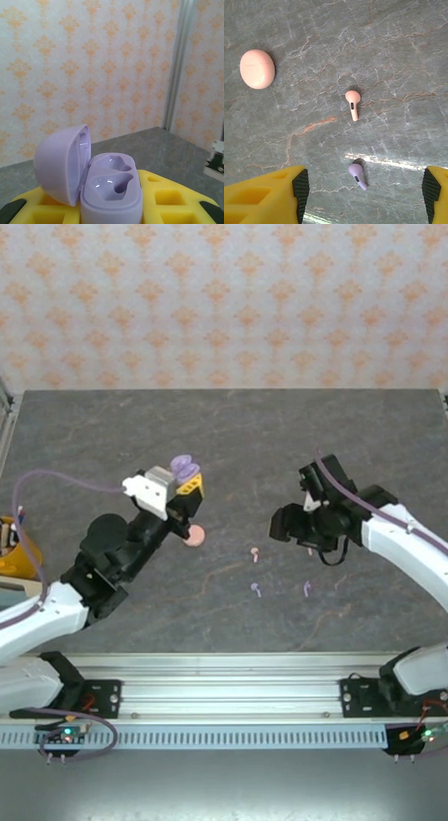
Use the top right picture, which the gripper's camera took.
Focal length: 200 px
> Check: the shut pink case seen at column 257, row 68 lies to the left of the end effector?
yes
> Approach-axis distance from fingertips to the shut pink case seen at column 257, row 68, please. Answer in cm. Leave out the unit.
16.3
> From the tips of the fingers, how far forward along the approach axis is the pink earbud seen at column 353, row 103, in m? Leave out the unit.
0.111
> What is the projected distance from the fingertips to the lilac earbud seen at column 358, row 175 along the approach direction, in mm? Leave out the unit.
89
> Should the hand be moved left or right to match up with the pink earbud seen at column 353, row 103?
left
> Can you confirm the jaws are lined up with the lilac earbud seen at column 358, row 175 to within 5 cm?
no
